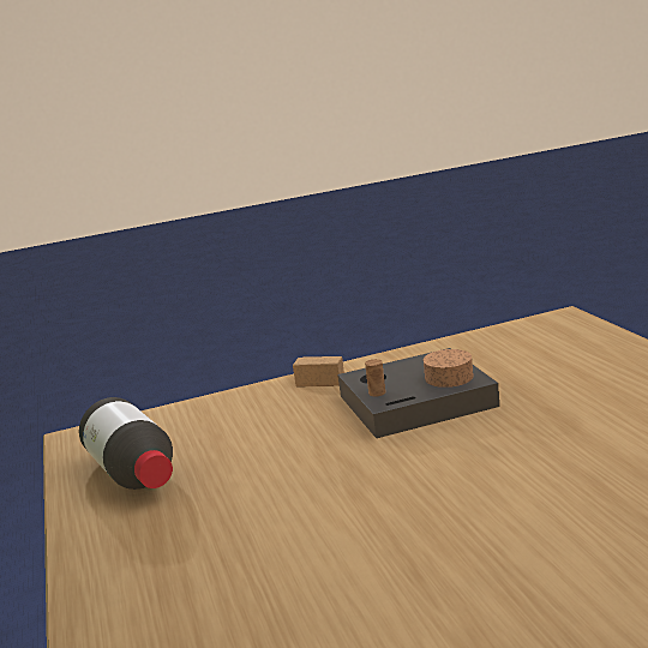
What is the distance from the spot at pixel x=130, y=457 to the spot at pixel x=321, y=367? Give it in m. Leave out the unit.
0.263

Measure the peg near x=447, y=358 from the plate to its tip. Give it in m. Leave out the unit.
0.021

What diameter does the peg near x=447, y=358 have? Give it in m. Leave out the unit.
0.048

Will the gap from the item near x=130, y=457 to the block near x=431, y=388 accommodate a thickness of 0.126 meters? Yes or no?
yes

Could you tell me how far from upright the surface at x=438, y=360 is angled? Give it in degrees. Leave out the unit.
89

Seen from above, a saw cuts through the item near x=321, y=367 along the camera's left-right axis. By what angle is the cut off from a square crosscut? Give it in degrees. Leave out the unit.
73

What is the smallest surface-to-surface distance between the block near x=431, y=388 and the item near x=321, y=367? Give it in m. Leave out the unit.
0.027

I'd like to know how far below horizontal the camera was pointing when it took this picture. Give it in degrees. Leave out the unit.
19

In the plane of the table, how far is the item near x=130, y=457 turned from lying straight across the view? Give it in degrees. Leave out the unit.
58

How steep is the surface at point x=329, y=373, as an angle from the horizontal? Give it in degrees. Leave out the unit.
90

